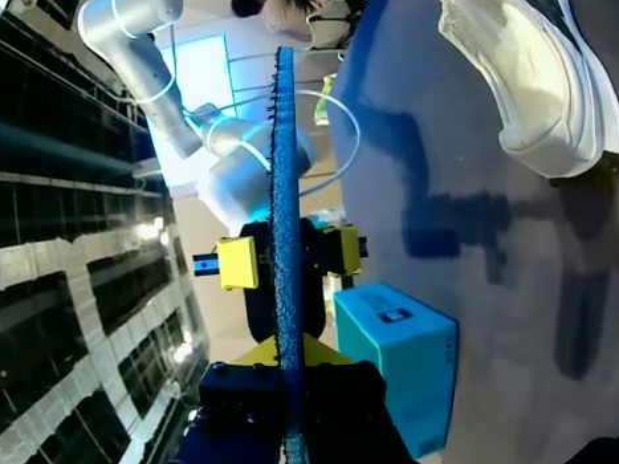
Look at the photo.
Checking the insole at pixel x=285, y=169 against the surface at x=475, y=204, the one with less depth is the insole at pixel x=285, y=169.
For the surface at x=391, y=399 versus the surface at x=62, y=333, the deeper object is the surface at x=62, y=333.
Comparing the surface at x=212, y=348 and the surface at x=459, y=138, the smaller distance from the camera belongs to the surface at x=459, y=138.
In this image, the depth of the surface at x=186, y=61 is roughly 143.8 centimetres.
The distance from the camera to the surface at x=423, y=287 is 50.1 centimetres.
